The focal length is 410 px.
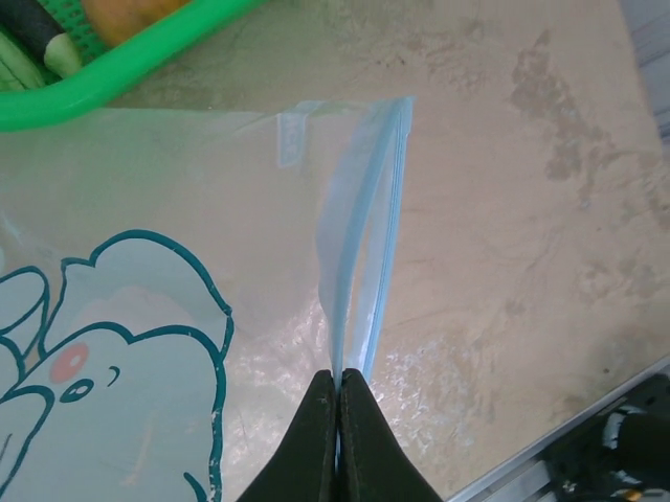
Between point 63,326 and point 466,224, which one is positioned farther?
point 466,224

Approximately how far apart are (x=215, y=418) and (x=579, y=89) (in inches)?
20.03

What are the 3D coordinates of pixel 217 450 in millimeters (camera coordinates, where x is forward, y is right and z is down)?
(272, -76, 136)

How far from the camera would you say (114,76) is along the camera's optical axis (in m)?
0.19

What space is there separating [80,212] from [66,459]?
148 millimetres

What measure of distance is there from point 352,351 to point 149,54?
0.767ft

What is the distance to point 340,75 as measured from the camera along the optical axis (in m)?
0.34

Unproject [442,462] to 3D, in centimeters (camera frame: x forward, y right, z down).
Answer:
(33.5, 9.2, 17.8)

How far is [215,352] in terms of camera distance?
0.28 metres

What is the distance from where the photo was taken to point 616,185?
1.536ft

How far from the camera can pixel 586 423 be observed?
397 mm

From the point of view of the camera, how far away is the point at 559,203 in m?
0.43

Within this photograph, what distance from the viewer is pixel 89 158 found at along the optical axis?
26.4 centimetres

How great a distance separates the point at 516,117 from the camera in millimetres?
419

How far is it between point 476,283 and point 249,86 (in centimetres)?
25.8

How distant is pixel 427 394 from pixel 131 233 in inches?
10.20

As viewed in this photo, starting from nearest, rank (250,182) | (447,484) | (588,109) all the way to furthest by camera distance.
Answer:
(250,182)
(447,484)
(588,109)

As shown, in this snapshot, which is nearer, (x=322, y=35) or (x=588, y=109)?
(x=322, y=35)

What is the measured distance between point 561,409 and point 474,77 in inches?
13.25

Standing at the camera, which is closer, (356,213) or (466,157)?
(356,213)

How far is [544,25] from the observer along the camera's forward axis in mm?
456

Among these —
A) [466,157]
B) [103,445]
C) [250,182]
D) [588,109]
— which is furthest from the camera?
[588,109]

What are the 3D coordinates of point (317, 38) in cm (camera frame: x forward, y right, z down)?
(34.1, -1.1, -17.7)
